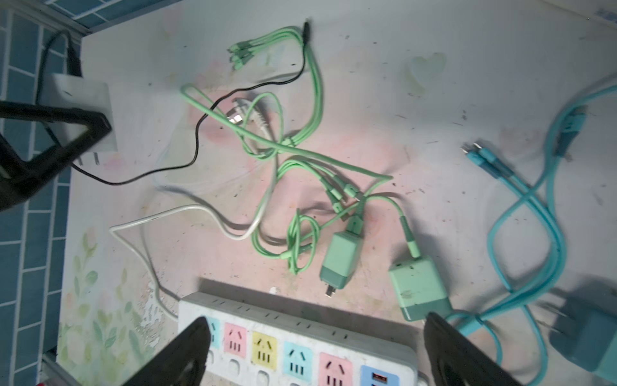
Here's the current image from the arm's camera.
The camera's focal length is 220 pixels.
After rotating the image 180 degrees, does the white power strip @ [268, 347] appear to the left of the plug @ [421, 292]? No.
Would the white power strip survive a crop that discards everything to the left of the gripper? No.
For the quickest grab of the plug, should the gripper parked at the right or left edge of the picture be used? Right.
